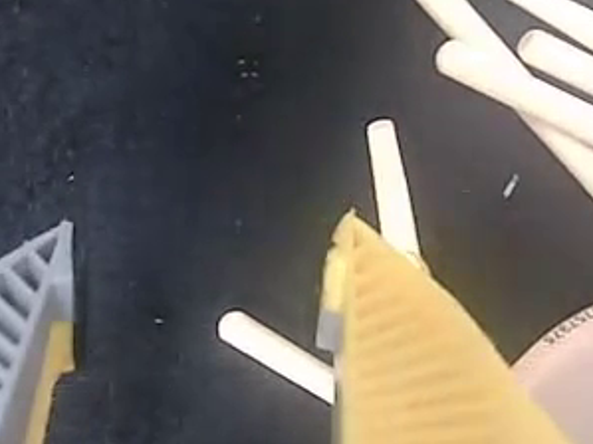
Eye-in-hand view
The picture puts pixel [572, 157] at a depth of 15.0 centimeters.
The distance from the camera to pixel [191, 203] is 14.7 centimeters.
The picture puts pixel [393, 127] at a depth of 14.6 centimeters.
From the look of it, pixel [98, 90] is 13.7 centimeters from the camera.
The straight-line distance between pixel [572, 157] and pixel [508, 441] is 6.8 centimeters.
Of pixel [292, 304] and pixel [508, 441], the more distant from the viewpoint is pixel [292, 304].
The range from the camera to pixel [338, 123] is 14.5 centimeters.
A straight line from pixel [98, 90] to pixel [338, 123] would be 3.9 centimeters long.
